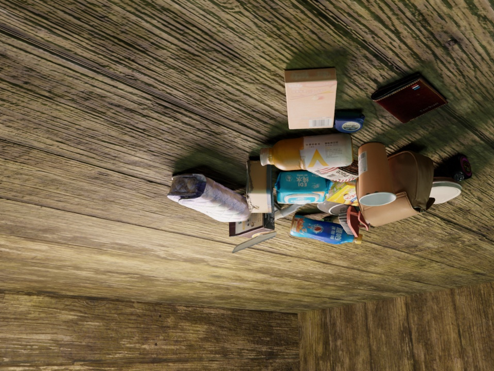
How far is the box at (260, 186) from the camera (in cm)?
109.8
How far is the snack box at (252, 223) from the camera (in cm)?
123.5
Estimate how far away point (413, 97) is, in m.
0.833
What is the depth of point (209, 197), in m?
1.116
